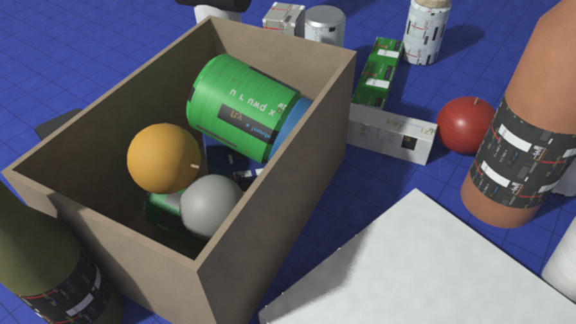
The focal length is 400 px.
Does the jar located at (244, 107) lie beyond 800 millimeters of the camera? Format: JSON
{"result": false}
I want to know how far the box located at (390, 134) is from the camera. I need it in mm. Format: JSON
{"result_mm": 543}
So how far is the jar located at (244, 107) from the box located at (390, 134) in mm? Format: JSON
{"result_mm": 243}
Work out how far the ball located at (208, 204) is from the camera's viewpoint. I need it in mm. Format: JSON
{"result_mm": 362}
